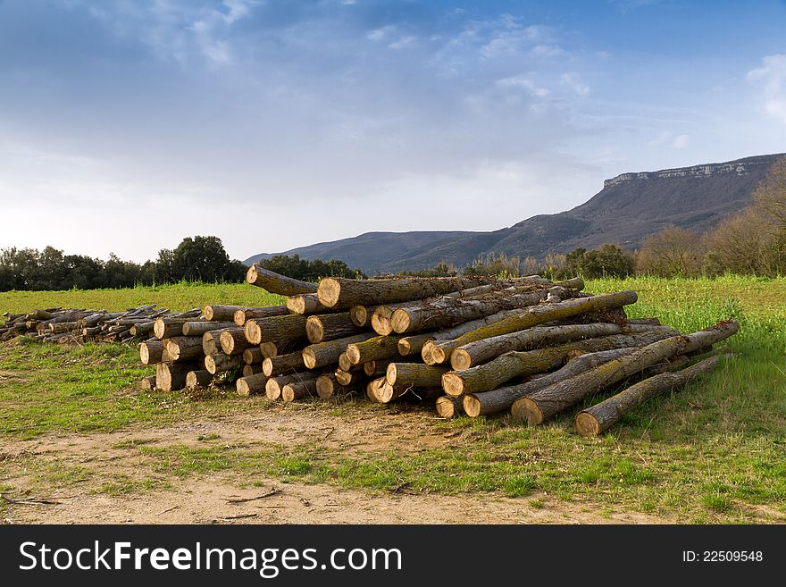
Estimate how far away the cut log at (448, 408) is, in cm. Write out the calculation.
Edge pixels: (435, 407), (461, 407)
Physical span ≈ 32.0 cm
Apparent span = 461 - 435 = 26 px
Focal length ≈ 580 px
Distance = focal length × physical span / apparent span = 580 × 32.0 / 26 = 713.8 cm
